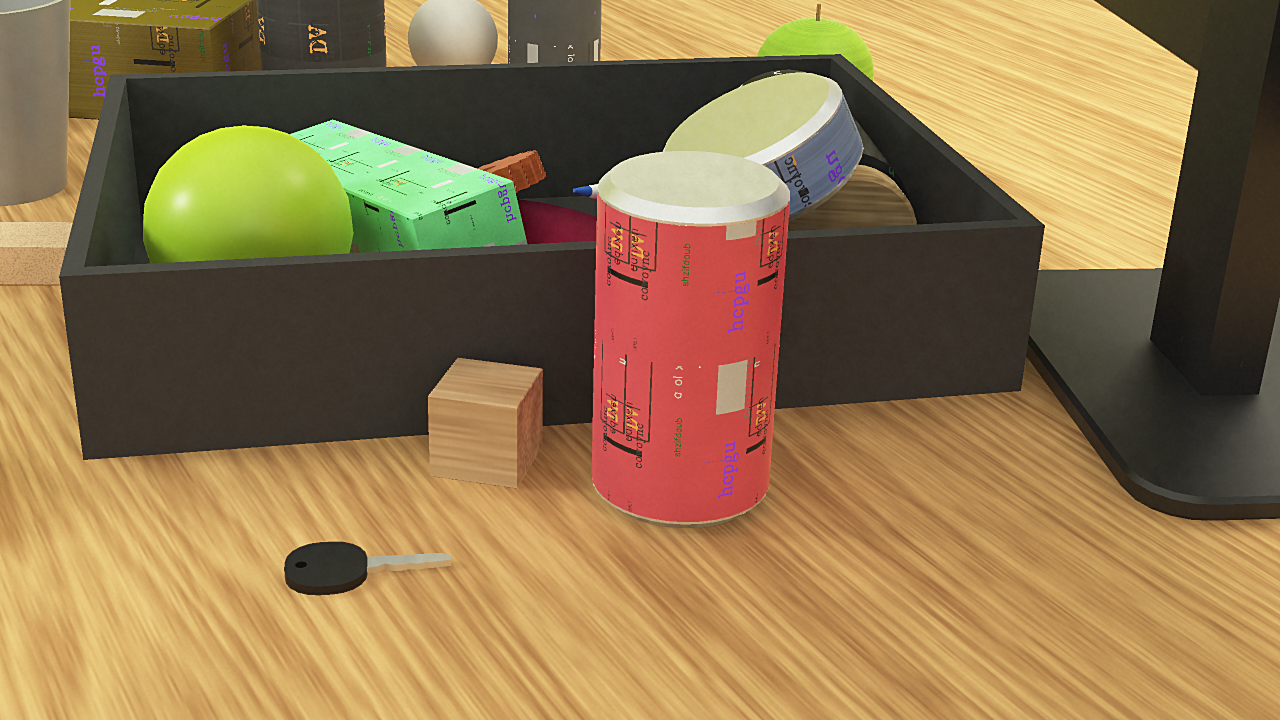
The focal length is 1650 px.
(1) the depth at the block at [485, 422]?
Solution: About 60.4 cm
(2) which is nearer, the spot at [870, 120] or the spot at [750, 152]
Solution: The spot at [750, 152]
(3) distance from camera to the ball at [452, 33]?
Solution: About 104.7 cm
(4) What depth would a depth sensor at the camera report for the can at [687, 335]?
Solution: About 55.5 cm
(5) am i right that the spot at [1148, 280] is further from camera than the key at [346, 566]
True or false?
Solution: True
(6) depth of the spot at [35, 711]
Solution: About 48.8 cm
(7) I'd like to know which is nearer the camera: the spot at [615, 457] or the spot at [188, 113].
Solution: The spot at [615, 457]
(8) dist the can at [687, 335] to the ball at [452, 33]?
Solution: About 54.8 cm
